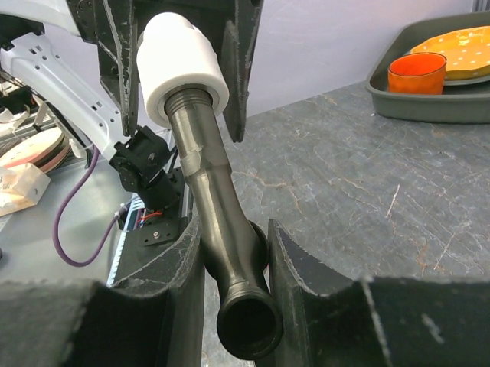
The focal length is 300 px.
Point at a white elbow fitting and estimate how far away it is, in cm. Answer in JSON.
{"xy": [176, 56], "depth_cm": 12.7}
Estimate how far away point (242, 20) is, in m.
0.16
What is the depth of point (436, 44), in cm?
64.6
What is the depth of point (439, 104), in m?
0.47
